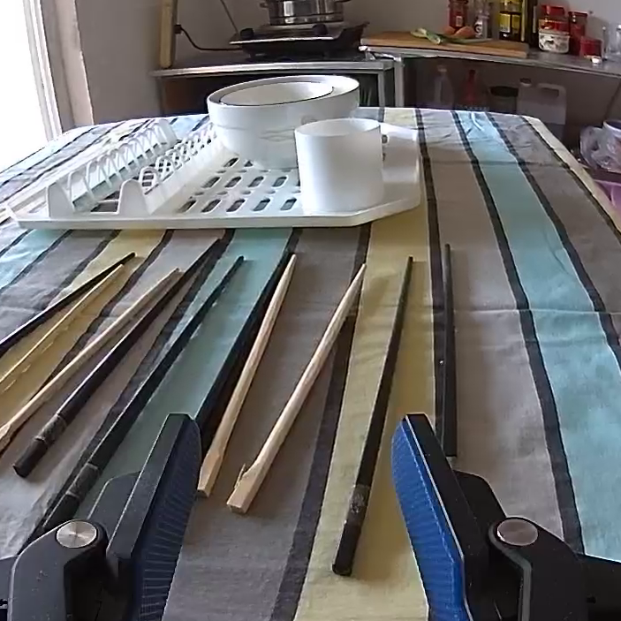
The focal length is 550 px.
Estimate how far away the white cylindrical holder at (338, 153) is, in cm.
41.9
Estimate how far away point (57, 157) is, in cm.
69.6
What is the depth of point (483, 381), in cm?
25.4
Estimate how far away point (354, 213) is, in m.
0.38
